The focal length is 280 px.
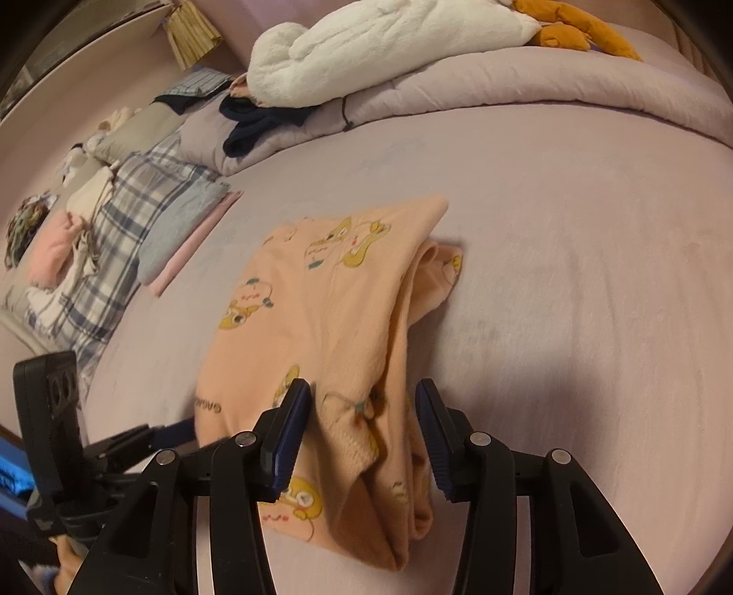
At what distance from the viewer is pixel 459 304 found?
148mm

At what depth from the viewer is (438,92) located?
0.292 m

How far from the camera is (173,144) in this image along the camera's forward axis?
0.603 metres

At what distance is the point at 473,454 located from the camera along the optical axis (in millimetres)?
69

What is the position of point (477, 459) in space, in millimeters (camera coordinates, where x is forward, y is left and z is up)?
(68, -31, -42)

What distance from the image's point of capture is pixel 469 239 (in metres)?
0.169

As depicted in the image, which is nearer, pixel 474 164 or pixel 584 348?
pixel 584 348

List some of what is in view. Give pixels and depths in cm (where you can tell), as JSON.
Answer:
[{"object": "plaid pillow", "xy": [115, 229]}, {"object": "rumpled duvet", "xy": [527, 92], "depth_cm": 22.8}]

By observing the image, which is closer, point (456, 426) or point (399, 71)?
point (456, 426)

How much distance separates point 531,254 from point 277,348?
0.154 metres

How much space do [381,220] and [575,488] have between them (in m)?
0.135

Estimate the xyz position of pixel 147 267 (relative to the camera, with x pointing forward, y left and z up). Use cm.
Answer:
(37.4, 37.3, 7.6)

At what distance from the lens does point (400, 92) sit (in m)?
0.320

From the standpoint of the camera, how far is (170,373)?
0.798ft

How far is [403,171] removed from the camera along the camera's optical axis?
250mm

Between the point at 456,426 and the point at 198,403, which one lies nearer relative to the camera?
the point at 456,426

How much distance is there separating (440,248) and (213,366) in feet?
0.506

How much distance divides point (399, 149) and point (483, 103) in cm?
14.6
